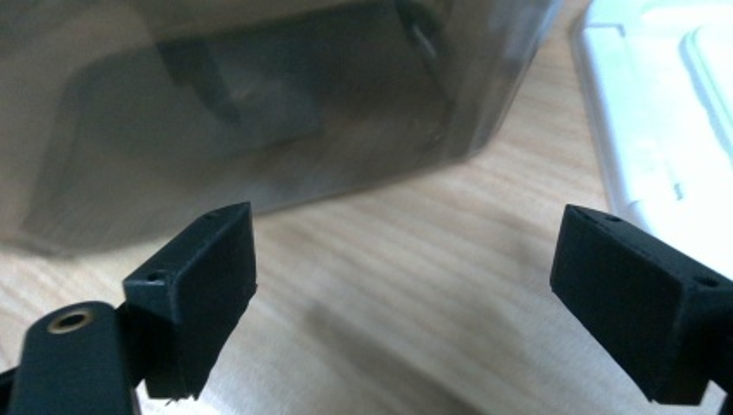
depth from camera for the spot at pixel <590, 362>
~10.7 centimeters
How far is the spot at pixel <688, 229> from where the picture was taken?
~11.4 centimeters
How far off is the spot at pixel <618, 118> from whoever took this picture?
~14.0 centimeters
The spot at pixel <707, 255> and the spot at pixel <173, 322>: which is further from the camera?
the spot at pixel <707, 255>
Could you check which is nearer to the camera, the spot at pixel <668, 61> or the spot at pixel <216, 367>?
the spot at pixel <216, 367>
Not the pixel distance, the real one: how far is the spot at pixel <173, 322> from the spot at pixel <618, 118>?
~15.8 centimeters
